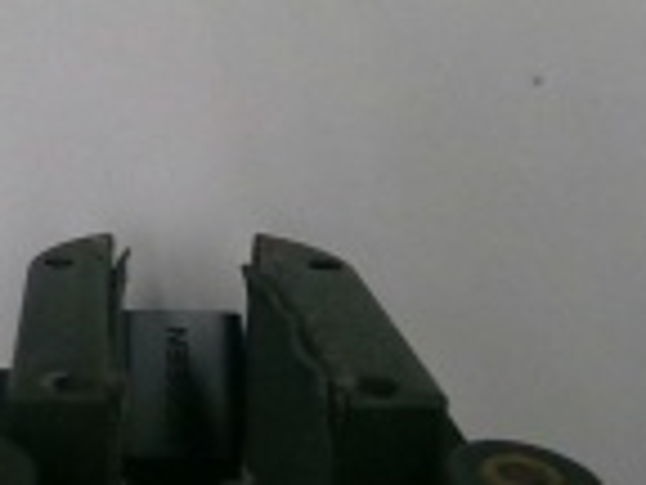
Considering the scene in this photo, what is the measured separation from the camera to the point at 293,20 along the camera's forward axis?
0.414 ft

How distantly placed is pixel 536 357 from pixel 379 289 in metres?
0.019

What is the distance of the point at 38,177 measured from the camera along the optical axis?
4.53 inches

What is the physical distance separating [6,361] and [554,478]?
0.212 ft

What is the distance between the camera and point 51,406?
64 millimetres

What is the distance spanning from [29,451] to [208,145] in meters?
0.062

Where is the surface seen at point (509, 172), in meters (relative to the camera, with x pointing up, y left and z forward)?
(0.008, -0.021, 0.126)

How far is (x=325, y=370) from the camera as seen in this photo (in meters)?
0.074

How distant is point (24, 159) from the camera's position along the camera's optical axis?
11.5 cm

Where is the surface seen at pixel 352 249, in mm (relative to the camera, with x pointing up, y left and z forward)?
(-1, -3, 120)

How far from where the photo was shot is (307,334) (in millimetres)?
78

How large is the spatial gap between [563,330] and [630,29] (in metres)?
0.040

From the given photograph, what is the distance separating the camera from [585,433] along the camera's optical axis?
120 mm

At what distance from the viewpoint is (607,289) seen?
0.125 meters

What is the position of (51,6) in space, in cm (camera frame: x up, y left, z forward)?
(3.0, 3.5, 12.1)

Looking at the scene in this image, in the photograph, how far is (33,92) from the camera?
11.8 centimetres

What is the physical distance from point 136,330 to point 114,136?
36 millimetres
